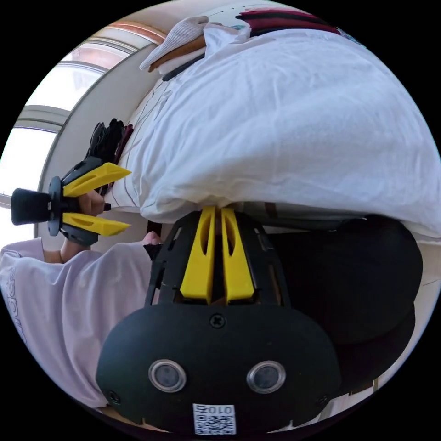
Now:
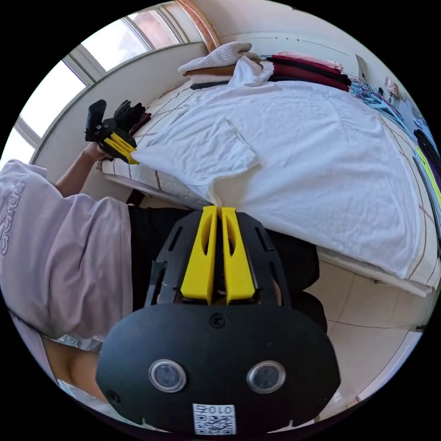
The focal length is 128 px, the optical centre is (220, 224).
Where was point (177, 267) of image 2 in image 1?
on the gripper
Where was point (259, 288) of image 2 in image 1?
on the gripper
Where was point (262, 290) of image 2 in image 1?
on the gripper
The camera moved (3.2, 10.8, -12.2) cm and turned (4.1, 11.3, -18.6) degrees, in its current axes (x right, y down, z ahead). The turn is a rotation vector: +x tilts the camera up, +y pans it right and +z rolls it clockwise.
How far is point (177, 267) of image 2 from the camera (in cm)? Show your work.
Same point in image 1: it moves with the camera, so can't triangulate
Estimated depth ~ 7.0 cm
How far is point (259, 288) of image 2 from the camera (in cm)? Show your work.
Same point in image 1: it moves with the camera, so can't triangulate
Estimated depth ~ 6.2 cm
